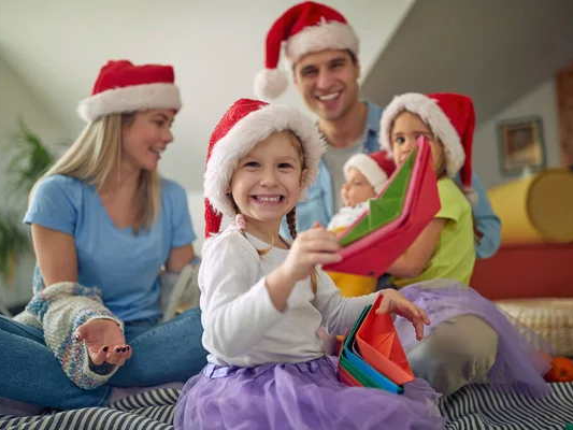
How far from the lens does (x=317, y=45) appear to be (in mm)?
2207

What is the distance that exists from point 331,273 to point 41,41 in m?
2.86

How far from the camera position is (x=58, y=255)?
172cm

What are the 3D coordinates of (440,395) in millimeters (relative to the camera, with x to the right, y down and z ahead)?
(303, 355, 1139)

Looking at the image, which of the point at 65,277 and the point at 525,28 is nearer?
the point at 65,277

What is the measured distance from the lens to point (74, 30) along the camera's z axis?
356 centimetres

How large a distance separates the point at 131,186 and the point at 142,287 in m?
0.34

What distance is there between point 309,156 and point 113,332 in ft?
2.28

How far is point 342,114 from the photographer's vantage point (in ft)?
7.34

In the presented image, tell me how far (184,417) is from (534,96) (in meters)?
4.77

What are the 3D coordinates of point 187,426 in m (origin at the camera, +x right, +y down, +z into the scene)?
(-0.18, 0.38, 1.04)

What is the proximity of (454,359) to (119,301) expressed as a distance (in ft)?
3.34

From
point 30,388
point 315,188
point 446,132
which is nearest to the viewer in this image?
point 30,388

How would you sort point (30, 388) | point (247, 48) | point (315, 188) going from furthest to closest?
1. point (247, 48)
2. point (315, 188)
3. point (30, 388)

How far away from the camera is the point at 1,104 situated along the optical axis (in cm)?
403

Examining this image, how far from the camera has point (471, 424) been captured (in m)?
1.37

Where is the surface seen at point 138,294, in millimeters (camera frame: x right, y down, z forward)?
(-473, 252, 1862)

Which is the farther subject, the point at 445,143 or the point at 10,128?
the point at 10,128

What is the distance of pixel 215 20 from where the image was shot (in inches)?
131

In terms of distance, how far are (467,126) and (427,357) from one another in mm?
768

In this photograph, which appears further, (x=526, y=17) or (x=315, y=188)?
(x=526, y=17)

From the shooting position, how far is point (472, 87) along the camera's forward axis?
13.8 ft

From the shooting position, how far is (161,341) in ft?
5.35
